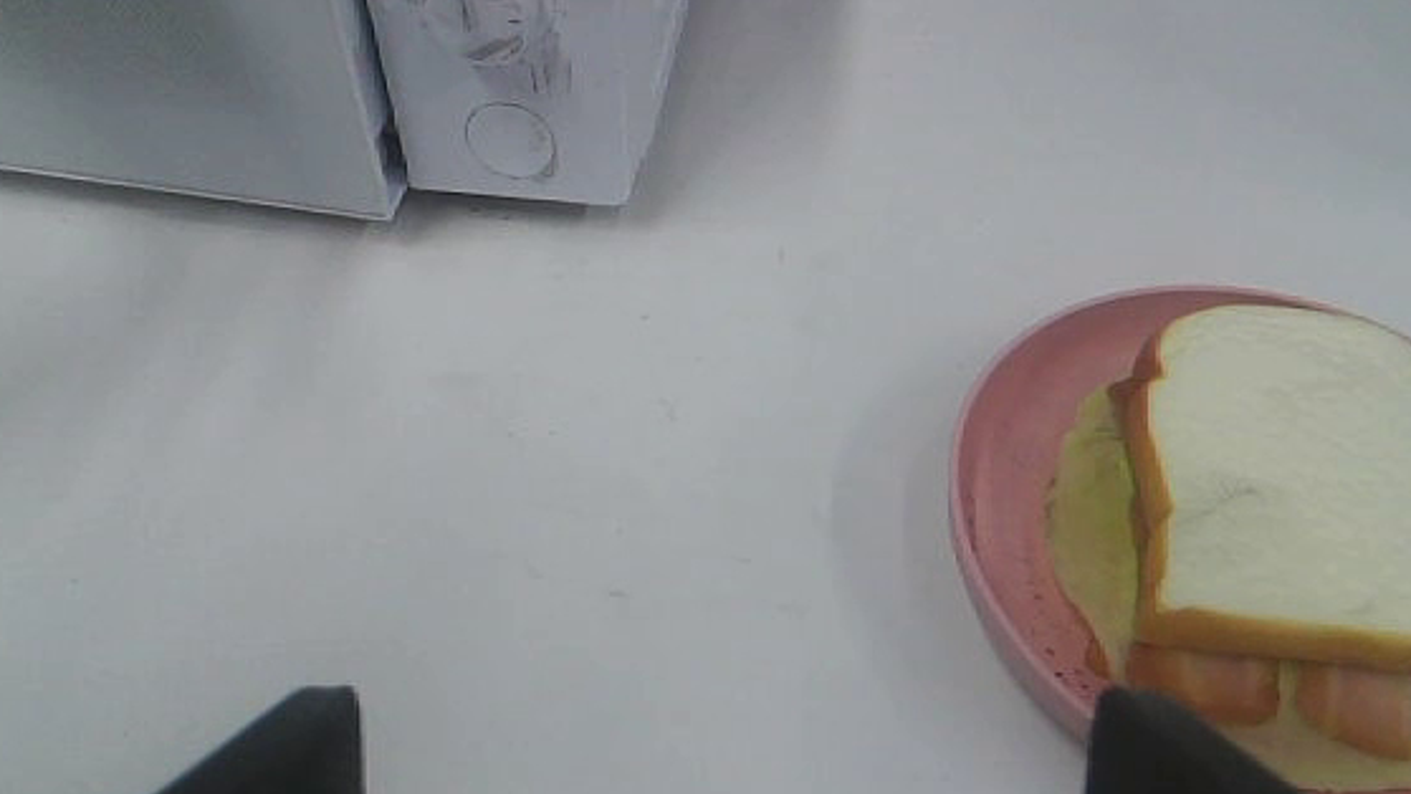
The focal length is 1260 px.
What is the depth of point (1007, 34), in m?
0.640
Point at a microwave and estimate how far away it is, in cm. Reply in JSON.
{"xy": [294, 49], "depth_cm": 48.3}
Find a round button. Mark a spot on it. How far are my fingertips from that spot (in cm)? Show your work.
Where the fingertips would meet: pixel (733, 777), depth ≈ 12.0 cm
Round button: pixel (509, 137), depth ≈ 50.1 cm
Ahead = object depth − fingertip depth = 50.1 − 12.0 = 38.1 cm
Right of the fingertips ≈ -8.8 cm
Down from the fingertips ≈ -15.5 cm
Total distance = √(ahead² + right² + down²) = √(38.1² + (-8.8)² + (-15.5)²) = 42.1 cm
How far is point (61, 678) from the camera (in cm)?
40.0
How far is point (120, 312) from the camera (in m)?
0.504
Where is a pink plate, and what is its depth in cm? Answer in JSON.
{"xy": [1025, 398], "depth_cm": 45.5}
